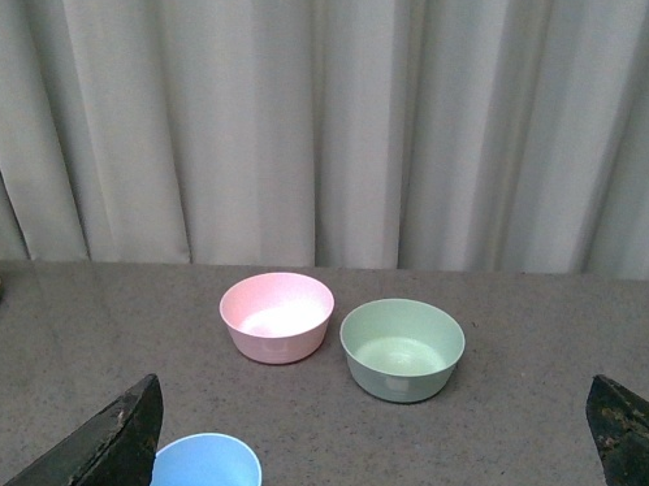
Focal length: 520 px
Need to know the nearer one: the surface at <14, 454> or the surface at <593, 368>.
I'd say the surface at <14, 454>.
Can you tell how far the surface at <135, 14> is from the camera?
Approximately 22.0 inches.
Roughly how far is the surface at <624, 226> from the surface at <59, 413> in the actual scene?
Around 27.9 inches, point to point.
